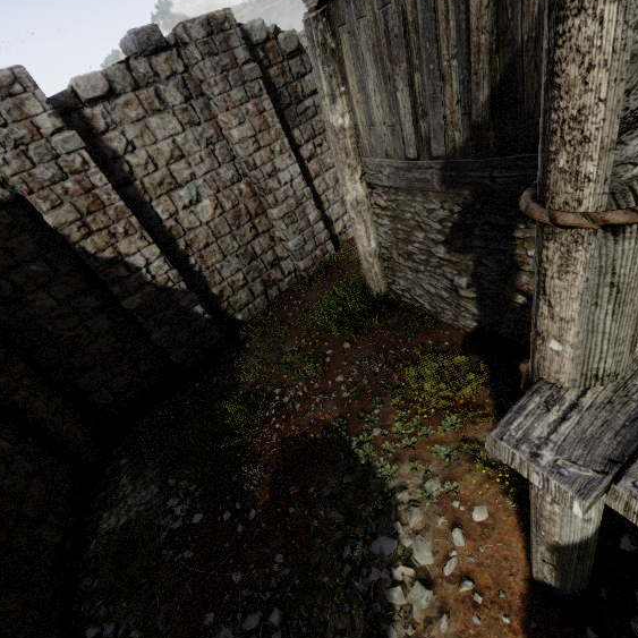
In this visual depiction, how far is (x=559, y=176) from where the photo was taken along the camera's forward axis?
1.20 metres

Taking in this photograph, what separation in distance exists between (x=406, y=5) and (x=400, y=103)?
36.9 inches

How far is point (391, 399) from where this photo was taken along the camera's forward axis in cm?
565

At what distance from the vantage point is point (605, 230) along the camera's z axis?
119cm

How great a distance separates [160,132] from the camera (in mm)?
8025

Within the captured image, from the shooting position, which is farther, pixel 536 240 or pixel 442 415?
pixel 442 415

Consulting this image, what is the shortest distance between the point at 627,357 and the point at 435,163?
3793 millimetres

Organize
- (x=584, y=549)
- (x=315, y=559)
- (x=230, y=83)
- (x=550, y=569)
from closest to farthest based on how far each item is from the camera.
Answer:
(x=584, y=549) → (x=550, y=569) → (x=315, y=559) → (x=230, y=83)

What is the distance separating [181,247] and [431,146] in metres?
6.29

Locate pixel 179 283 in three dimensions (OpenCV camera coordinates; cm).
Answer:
(-318, -80, 850)

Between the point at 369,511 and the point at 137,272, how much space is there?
21.8ft

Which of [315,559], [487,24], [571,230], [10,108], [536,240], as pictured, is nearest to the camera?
[571,230]

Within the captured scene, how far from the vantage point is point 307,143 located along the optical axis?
10.3 metres

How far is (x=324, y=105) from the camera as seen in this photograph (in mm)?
5763

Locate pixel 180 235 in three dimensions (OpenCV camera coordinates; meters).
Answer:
(-3.21, -1.95, 8.70)

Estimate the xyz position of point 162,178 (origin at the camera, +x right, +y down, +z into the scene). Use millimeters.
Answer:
(-3420, -3084, 8228)

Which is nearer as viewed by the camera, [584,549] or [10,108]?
[584,549]

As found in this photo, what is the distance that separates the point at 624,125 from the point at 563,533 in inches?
101

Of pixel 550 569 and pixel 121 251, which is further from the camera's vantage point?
pixel 121 251

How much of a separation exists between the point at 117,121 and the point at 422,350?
24.4 ft

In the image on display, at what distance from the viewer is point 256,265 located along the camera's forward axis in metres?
10.1

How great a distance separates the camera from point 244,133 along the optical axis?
8.72 metres

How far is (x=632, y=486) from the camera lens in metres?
1.22
